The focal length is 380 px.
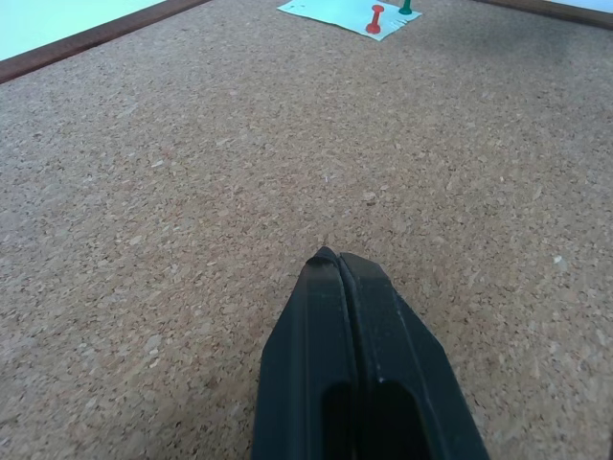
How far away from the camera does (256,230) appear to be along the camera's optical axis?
0.374 ft

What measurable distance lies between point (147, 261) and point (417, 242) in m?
0.078

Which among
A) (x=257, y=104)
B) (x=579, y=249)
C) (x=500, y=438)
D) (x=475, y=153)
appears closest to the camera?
(x=500, y=438)

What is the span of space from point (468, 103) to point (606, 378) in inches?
4.56

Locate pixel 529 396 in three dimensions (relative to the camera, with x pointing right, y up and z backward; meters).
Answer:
(0.050, -0.037, -0.083)

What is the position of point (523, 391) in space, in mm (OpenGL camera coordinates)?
(49, -36, -84)

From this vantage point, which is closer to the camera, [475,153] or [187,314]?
[187,314]

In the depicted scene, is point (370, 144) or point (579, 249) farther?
point (370, 144)

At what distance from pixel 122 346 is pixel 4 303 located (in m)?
0.037

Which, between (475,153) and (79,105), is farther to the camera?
(79,105)

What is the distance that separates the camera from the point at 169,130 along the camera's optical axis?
0.148m

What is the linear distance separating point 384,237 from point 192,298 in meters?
0.057

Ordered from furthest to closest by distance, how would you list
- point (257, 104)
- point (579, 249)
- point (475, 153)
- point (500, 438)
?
point (257, 104) > point (475, 153) > point (579, 249) > point (500, 438)

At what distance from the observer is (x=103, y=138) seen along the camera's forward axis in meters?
0.145

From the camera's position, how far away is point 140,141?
5.66 inches

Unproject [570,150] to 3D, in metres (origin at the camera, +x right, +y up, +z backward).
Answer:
(0.098, 0.030, -0.139)

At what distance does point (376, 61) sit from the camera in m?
0.184

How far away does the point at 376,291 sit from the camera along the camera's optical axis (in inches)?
3.14

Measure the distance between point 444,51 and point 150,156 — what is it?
15.3 cm

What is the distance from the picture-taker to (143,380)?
0.085 m

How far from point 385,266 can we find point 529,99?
0.115m

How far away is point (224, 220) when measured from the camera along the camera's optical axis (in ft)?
0.383

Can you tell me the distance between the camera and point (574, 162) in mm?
135
